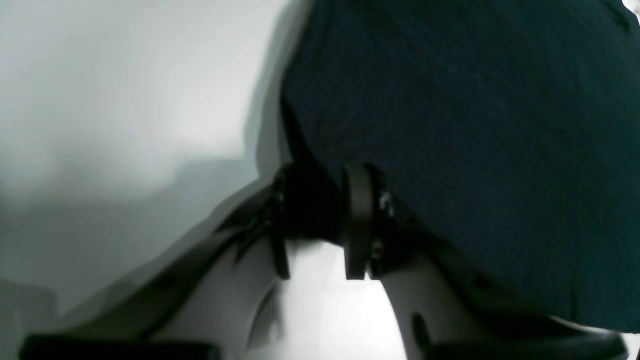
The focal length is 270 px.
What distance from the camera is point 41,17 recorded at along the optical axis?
92mm

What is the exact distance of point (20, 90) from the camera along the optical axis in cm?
8.9

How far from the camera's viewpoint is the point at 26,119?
9.0 cm

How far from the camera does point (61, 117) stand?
0.094 meters

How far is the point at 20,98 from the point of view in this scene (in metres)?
0.089

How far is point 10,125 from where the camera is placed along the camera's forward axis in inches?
3.45

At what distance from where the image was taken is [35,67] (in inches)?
3.59

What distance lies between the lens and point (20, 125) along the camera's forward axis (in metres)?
0.089
